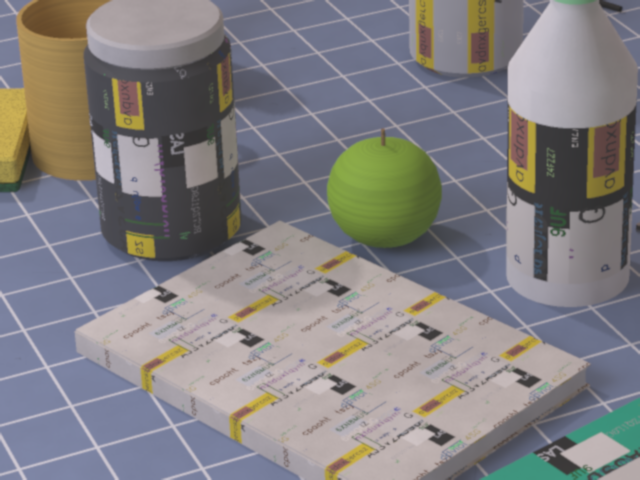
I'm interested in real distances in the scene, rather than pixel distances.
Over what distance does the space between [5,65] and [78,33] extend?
0.134 metres

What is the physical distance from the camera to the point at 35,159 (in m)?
1.380

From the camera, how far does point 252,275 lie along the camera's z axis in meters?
1.230

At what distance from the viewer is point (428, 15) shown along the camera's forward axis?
1452mm

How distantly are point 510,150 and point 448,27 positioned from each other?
26.8 centimetres

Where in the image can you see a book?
[332,362]

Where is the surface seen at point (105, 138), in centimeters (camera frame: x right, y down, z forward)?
(-12.2, -5.8, 124.2)

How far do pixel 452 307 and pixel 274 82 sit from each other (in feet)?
1.085

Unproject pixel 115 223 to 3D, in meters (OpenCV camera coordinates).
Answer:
(-0.119, -0.010, 1.269)

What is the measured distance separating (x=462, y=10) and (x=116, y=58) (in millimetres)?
311

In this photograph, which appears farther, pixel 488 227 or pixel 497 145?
pixel 497 145

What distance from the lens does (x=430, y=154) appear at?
1377mm

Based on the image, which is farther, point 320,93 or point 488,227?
point 320,93

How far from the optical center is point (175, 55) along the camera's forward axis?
1208mm

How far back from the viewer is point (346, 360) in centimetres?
115.2

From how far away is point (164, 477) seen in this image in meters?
1.093

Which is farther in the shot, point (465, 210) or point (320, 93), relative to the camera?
point (320, 93)

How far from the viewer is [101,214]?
50.47 inches
